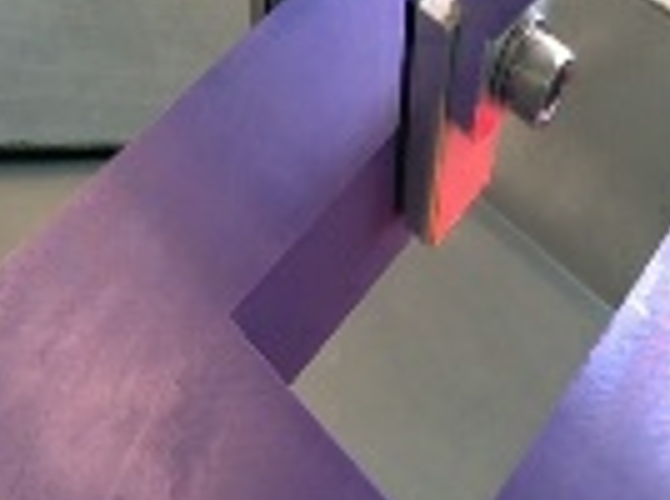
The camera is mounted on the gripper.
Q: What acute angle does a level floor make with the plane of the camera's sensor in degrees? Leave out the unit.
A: 69
